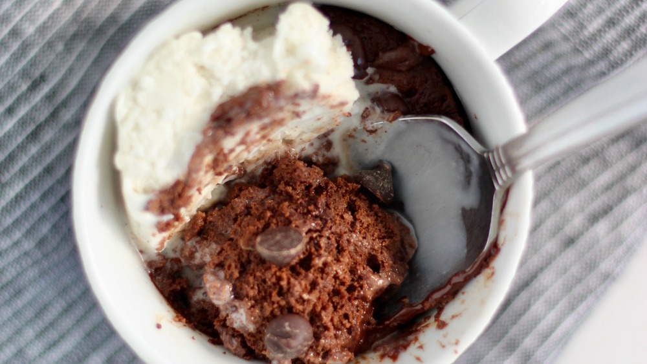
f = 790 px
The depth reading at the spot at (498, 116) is 16 centimetres.
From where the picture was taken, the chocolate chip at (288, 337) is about 15 centimetres away.
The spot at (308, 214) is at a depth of 16 centimetres.
